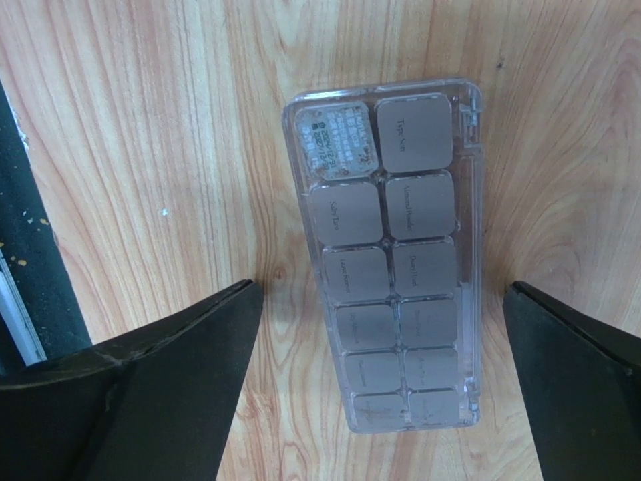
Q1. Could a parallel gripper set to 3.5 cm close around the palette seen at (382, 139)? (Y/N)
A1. N

